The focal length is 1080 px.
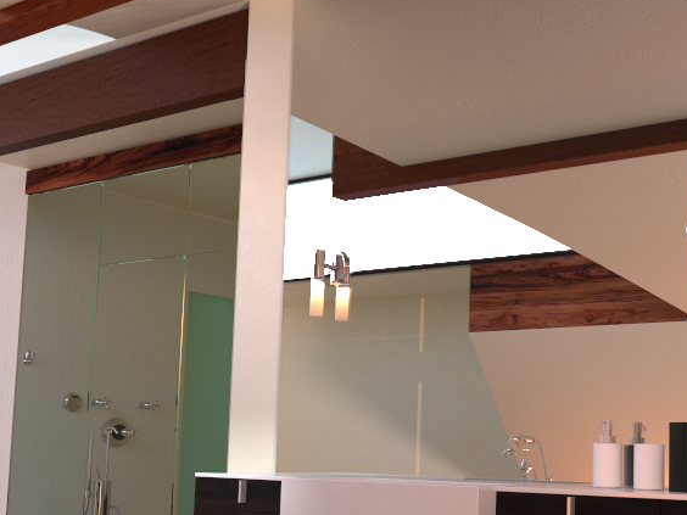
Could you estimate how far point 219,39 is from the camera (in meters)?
4.06

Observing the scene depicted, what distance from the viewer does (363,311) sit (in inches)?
132

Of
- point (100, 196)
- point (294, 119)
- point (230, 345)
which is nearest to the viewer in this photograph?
point (294, 119)

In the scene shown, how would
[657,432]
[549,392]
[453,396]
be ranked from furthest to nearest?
[453,396], [549,392], [657,432]

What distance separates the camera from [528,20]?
3.19 m

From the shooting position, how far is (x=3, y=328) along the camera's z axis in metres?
6.18

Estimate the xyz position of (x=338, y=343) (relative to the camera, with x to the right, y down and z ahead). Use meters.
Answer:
(-0.02, 0.27, 3.39)

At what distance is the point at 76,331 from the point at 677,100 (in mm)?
3954

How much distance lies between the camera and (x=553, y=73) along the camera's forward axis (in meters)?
3.10

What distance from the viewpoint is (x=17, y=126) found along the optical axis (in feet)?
15.6

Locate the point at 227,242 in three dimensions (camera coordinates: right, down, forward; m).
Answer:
(-0.57, -0.07, 5.32)

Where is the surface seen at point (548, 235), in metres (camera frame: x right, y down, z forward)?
(0.57, -0.06, 2.99)

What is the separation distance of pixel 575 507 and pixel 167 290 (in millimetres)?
3455

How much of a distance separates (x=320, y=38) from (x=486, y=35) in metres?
0.66

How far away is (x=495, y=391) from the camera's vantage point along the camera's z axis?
3.00 meters

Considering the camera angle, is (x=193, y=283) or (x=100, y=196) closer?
(x=193, y=283)

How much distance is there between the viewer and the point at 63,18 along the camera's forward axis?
296 centimetres

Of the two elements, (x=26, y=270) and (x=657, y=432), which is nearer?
(x=657, y=432)

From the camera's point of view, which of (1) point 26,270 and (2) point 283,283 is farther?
(1) point 26,270

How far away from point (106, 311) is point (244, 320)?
2.31 m

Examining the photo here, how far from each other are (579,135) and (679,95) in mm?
290

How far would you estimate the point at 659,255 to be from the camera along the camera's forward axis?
2771 mm

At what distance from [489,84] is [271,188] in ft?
2.89
